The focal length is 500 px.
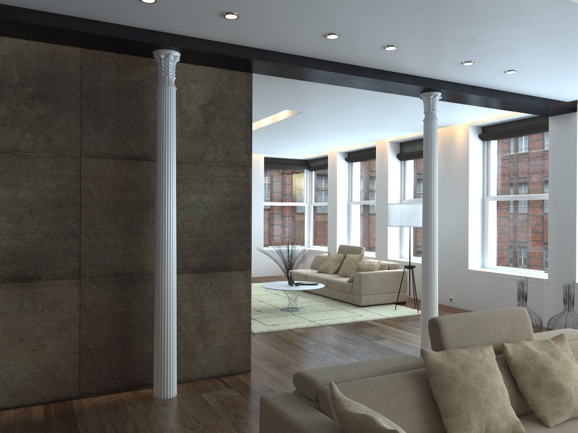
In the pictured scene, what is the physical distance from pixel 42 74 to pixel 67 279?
1.66 m

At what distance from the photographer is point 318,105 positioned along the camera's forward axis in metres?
6.65

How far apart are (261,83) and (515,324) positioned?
3688 mm

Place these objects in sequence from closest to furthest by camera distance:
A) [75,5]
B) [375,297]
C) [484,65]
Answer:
[75,5] → [484,65] → [375,297]

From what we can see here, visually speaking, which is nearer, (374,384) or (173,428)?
(374,384)

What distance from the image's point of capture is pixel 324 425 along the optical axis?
224 cm

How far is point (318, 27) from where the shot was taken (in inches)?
153

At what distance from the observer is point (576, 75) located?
518cm

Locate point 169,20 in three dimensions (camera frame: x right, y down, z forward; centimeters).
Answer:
(-90, -148, 377)

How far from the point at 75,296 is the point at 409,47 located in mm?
3523

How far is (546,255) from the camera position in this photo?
23.7ft

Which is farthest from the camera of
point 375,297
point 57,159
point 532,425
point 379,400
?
point 375,297

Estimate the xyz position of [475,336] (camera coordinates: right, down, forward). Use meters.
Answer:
(1.10, 0.71, 2.95)

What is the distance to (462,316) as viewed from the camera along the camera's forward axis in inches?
117

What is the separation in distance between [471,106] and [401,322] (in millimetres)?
3140

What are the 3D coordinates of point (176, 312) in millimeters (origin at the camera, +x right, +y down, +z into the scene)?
(-1009, 862, 4508)

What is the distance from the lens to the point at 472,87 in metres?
5.61

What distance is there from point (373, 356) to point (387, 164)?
524 centimetres

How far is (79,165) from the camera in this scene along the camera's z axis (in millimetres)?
4130

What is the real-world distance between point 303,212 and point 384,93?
7.43 meters

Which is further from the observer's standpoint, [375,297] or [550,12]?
[375,297]

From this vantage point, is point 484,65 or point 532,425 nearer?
point 532,425

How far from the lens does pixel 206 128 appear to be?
4.63 meters
